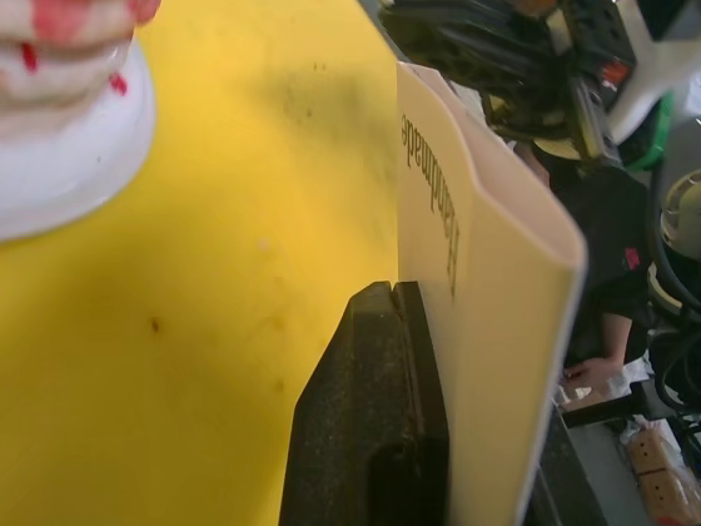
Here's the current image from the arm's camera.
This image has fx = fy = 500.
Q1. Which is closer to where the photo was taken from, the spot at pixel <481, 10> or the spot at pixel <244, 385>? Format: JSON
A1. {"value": "spot at pixel <244, 385>"}

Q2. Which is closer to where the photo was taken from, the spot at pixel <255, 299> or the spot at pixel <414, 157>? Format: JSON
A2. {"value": "spot at pixel <414, 157>"}

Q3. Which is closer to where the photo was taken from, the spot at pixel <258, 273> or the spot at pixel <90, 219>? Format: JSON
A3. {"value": "spot at pixel <90, 219>"}

